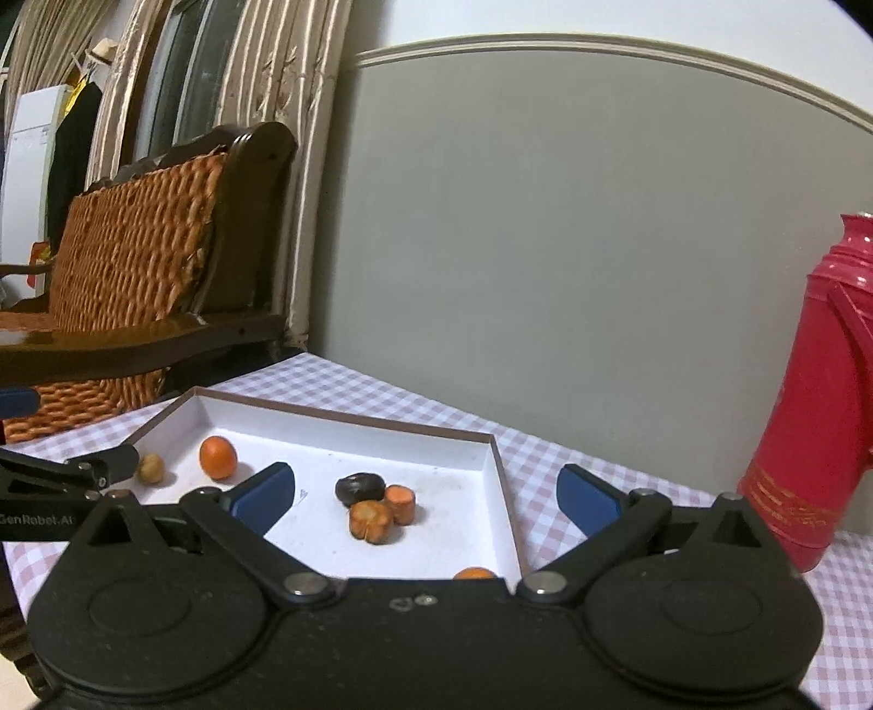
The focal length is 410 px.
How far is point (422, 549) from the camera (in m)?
0.30
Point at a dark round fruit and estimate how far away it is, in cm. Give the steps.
Position in the image: (353, 489)
Opposite edges: (335, 494), (384, 483)
Apparent size = sqrt((384 - 335)**2 + (494 - 483)**2) = 50 px
Physical size ~ 4.2 cm
Depth = focal length * physical size / apparent size = 410 * 4.2 / 50 = 34.4 cm
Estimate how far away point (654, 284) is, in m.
0.43
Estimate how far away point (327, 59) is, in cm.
53.9
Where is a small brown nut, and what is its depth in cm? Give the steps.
Position in the image: (371, 521)
Opposite edges: (349, 522), (393, 522)
Apparent size = 393 - 349 = 44 px
Physical size ~ 3.4 cm
Depth = focal length * physical size / apparent size = 410 * 3.4 / 44 = 31.7 cm
